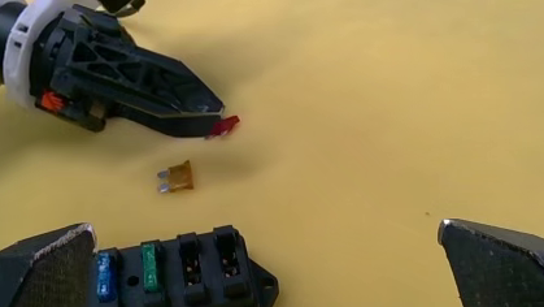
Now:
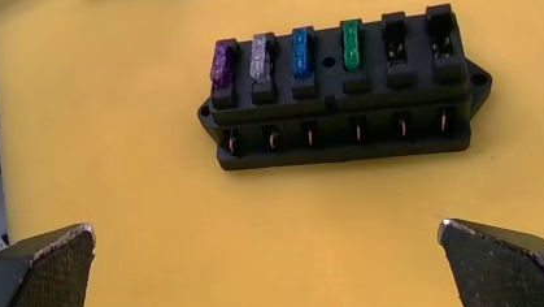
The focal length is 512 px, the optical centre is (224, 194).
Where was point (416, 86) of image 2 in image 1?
[210, 302]
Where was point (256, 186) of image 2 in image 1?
out of view
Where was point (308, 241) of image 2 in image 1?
out of view
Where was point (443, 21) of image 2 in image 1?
[227, 240]
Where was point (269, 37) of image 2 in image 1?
hidden
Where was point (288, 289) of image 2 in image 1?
out of view
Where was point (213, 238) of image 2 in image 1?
out of view
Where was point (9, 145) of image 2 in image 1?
out of view
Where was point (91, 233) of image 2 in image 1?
on the gripper
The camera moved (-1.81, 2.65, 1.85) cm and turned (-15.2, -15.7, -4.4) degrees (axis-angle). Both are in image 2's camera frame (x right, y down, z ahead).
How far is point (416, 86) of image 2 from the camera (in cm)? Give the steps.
In image 1: (210, 302)
Lens distortion: small
Without the rotation = (210, 302) rotated by (15.2, 15.7, 4.4) degrees = (349, 169)
Disparity in y = 169 - 86 = 83 px
Pixels from centre = 169 - 194 = -25 px
Depth = (focal length * move down - pixels from centre * move ahead) / disparity = (512 * 2.65 - (-25) * 1.85) / 83 = (1356.8 - (-46.25)) / 83 = 1403.05 / 83 = 16.9 cm
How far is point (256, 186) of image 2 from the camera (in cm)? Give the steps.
In image 1: out of view, so can't triangulate
Depth ~ 20.1 cm
